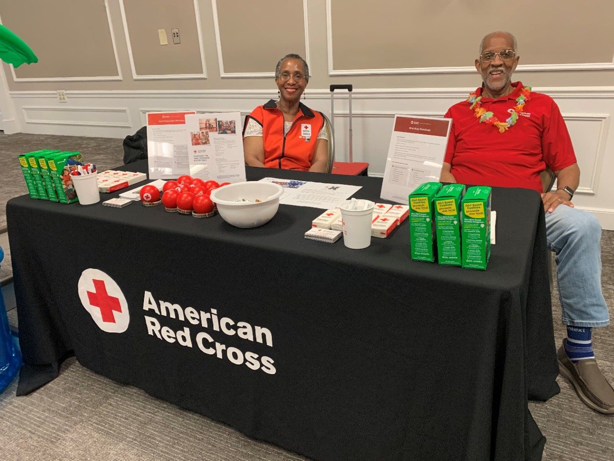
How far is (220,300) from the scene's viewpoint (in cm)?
125

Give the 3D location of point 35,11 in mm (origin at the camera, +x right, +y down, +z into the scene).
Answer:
(-3044, -2453, 4969)

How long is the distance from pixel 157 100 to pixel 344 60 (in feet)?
6.86

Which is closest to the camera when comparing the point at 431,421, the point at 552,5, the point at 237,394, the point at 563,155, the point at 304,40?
the point at 431,421

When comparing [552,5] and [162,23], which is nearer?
[552,5]

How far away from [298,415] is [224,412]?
0.30 meters

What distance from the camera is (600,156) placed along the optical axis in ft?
8.99

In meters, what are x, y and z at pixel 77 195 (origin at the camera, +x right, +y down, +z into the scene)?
(-0.76, -0.12, 1.48)

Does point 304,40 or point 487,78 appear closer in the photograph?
point 487,78

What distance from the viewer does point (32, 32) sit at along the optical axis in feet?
16.8

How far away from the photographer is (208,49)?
387 cm

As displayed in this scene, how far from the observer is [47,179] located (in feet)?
4.88

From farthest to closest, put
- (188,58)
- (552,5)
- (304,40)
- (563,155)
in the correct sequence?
1. (188,58)
2. (304,40)
3. (552,5)
4. (563,155)

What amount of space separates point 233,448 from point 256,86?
119 inches

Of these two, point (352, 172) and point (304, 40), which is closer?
point (352, 172)

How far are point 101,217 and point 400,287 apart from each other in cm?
94

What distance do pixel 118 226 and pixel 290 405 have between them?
0.73m

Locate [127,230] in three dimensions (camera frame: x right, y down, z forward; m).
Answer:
(-0.53, 0.00, 1.32)

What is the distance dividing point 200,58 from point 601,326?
3.64m

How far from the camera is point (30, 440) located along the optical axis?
4.85 feet

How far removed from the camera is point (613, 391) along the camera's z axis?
1.50m

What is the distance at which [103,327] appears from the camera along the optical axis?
1.58m

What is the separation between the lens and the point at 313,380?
1.19 m
